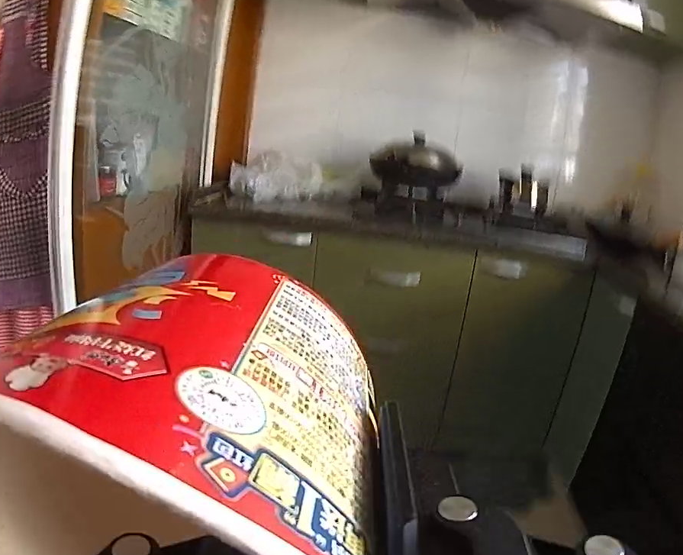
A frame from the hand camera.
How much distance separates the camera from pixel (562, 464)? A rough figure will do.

1.33 metres

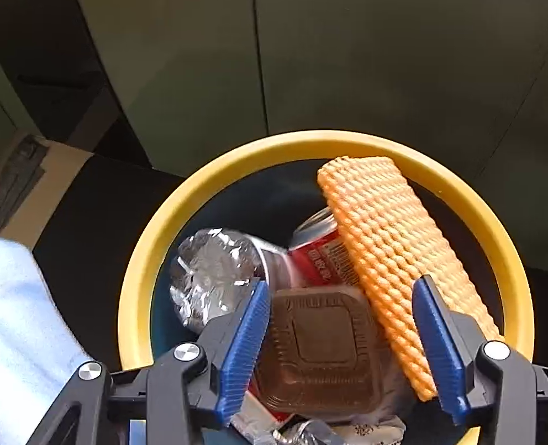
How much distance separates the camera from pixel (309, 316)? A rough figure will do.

0.17 metres

